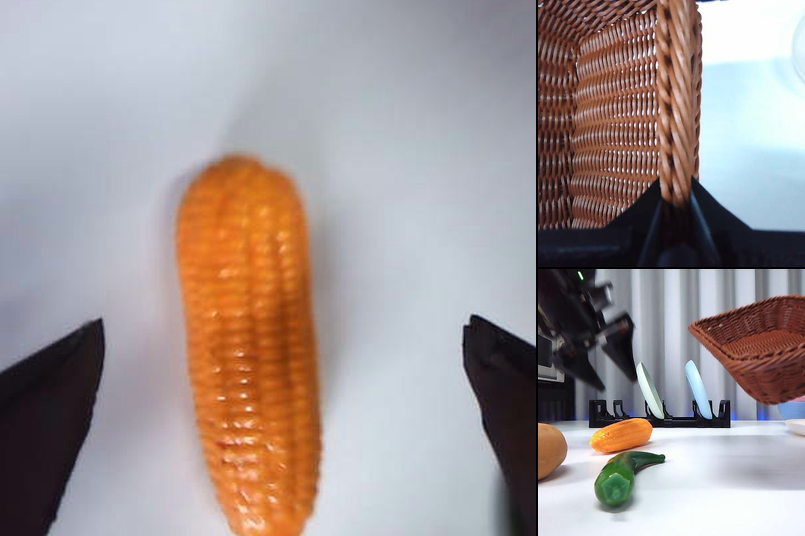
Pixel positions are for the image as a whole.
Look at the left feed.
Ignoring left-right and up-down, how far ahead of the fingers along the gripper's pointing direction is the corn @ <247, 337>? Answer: About 55 millimeters.
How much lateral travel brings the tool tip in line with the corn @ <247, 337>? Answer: About 13 millimeters to the left.
